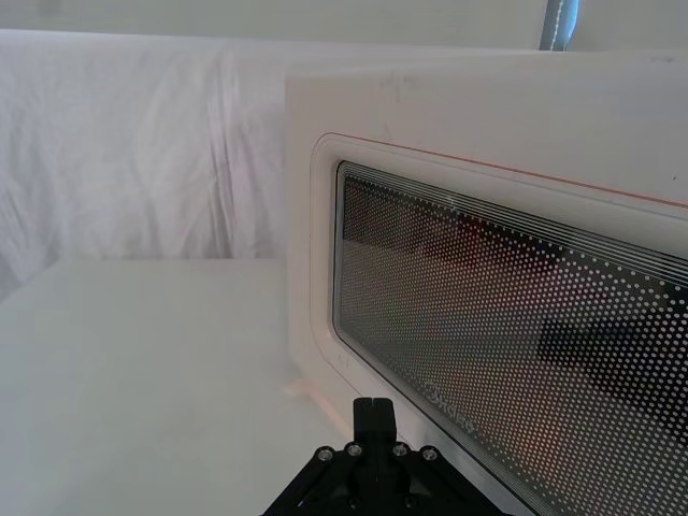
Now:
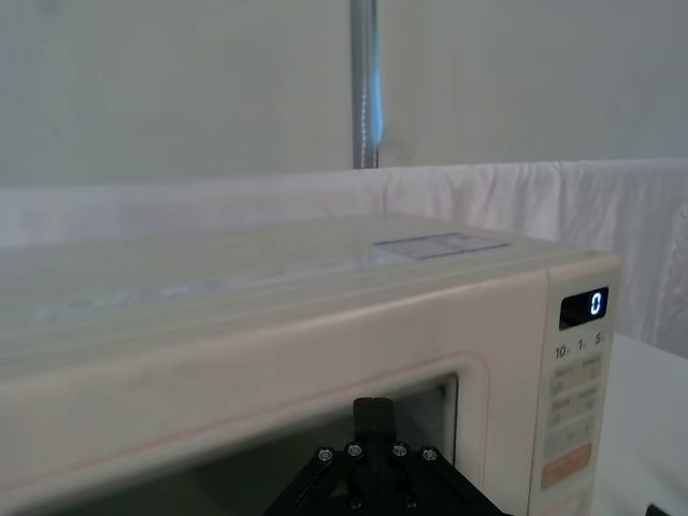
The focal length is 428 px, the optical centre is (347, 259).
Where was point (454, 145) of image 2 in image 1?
[652, 48]
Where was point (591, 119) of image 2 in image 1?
out of view
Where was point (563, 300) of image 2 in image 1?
out of view
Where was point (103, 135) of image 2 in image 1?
[330, 16]
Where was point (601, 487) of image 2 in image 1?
out of view
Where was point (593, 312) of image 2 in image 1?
out of view
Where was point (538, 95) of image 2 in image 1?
out of view
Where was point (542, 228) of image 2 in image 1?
out of view
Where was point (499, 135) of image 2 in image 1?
out of view
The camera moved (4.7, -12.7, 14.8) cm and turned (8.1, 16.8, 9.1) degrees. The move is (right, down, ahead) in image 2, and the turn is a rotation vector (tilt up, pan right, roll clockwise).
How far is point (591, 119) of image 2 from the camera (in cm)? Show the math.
In image 1: out of view, so can't triangulate
Estimated depth ≈ 107.7 cm
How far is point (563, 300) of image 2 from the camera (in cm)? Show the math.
In image 1: out of view, so can't triangulate
Estimated depth ≈ 28.5 cm
